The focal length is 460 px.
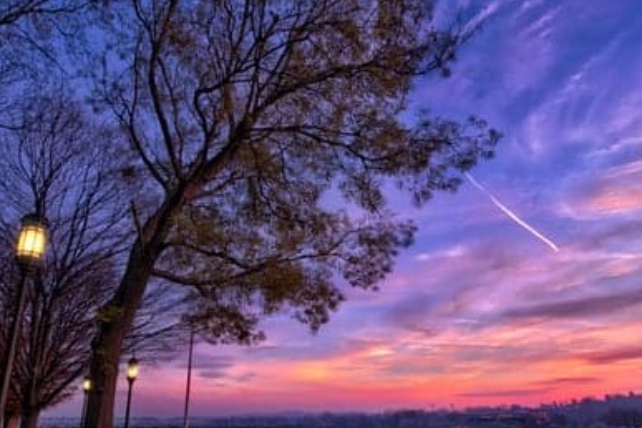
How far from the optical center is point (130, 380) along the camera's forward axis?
17986 mm

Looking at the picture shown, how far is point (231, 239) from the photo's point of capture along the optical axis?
1166 cm

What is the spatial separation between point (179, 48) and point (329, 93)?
3.93 meters

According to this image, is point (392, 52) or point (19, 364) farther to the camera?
point (19, 364)

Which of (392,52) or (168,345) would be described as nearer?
(392,52)

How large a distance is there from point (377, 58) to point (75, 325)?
15770mm

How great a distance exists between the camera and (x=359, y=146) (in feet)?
39.9

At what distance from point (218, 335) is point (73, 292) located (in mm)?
9000

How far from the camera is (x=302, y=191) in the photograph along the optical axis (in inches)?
501

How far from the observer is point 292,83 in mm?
11500

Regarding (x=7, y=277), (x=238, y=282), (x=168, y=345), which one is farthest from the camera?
(x=168, y=345)

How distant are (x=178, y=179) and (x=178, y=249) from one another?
182 cm

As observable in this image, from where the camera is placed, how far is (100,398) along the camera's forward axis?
9.64 m

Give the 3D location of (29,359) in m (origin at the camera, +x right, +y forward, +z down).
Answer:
(-11.29, 16.45, 5.58)

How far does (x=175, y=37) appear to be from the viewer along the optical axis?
37.9 ft

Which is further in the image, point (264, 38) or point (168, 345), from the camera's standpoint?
point (168, 345)

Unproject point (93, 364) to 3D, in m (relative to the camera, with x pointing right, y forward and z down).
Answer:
(-5.21, 9.85, 3.42)

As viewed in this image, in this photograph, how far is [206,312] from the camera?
39.4 feet

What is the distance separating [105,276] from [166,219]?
9.30m

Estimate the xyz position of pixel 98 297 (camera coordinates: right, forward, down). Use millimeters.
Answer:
(-9516, 18664, 3564)

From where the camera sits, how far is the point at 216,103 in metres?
12.0

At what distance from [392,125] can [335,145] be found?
4.85 feet

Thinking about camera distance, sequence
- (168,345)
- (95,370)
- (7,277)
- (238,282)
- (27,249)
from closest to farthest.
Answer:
(27,249)
(95,370)
(238,282)
(7,277)
(168,345)
